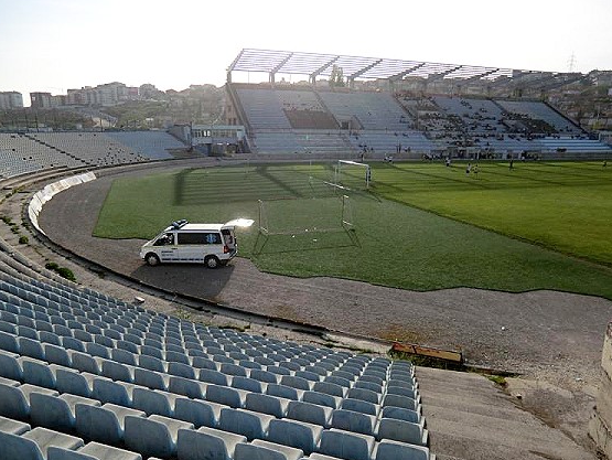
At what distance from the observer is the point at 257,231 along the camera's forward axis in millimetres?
24134

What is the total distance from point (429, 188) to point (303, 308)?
1163 inches

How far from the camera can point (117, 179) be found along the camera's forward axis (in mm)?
45301

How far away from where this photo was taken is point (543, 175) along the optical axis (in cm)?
5051

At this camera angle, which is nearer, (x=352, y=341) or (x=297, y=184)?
(x=352, y=341)

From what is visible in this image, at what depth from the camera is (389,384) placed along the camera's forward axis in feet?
24.4

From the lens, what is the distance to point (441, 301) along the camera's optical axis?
14.7m

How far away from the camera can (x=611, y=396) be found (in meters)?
6.58

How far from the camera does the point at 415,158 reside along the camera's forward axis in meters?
70.1

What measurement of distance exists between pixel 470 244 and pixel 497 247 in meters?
1.23

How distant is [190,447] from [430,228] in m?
22.4

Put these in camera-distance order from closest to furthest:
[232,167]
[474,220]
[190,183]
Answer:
1. [474,220]
2. [190,183]
3. [232,167]

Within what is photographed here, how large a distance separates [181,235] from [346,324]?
8375 millimetres

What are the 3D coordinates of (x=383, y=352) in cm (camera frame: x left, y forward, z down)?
(-196, 1140, 311)

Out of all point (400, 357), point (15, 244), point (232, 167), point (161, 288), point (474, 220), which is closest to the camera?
point (400, 357)

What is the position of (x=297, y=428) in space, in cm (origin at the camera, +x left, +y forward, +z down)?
(9, 451, 200)

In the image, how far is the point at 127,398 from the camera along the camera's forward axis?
5.11m

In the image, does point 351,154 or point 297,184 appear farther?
point 351,154

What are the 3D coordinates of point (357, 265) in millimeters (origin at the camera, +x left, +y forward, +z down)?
(-2105, 18246, 1432)

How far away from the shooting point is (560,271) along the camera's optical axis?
57.4 feet

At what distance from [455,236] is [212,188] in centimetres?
2291

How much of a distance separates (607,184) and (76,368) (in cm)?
4963

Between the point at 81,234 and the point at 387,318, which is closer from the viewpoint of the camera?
the point at 387,318
